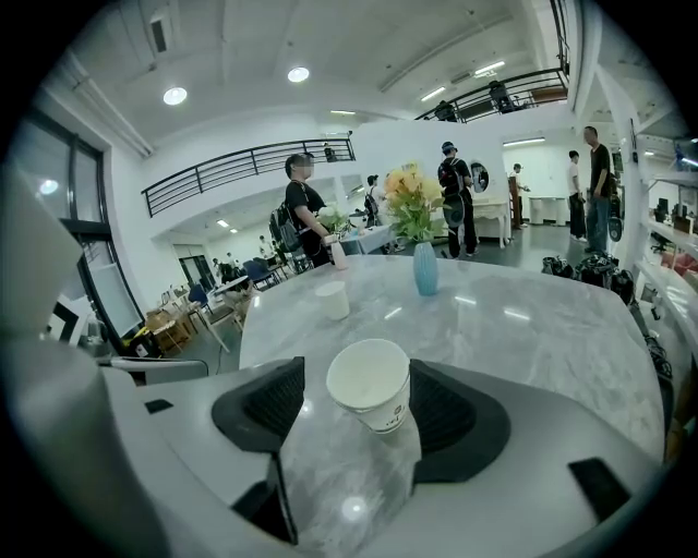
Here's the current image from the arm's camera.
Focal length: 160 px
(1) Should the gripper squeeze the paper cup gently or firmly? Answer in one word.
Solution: Gently
(2) Please tell me whether the white paper cup seen at (371, 383) or the spot at (217, 313) is farther from the camera. Reply in plain English.
Solution: That would be the spot at (217, 313).
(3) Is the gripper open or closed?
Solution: The gripper is open, with a gap between its two black fingers.
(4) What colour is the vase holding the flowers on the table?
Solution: The vase is light blue.
